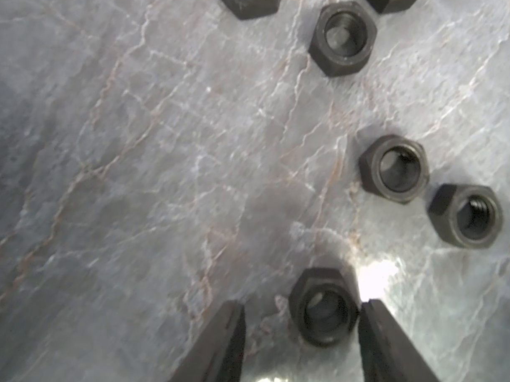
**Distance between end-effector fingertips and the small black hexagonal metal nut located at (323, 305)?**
~1 centimetre

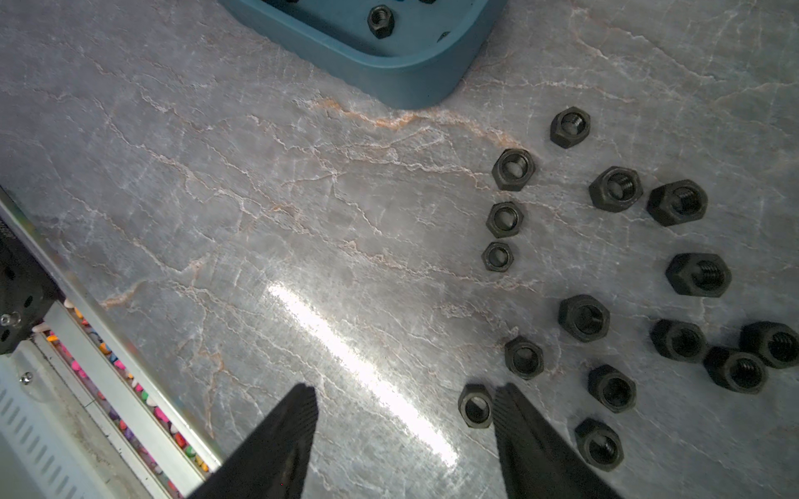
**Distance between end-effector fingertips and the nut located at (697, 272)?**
~19 centimetres

